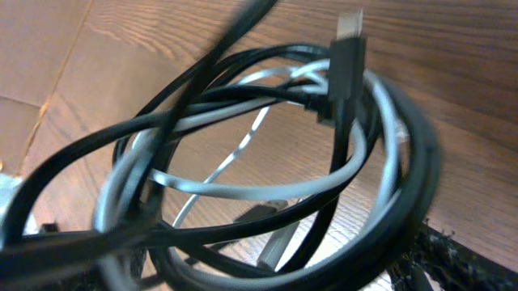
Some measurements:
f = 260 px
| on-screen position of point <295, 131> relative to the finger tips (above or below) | above |
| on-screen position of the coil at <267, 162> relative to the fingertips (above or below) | above |
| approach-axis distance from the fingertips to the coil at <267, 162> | 0.15 m |
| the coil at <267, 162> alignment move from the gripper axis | 0.01 m right / 0.05 m down |
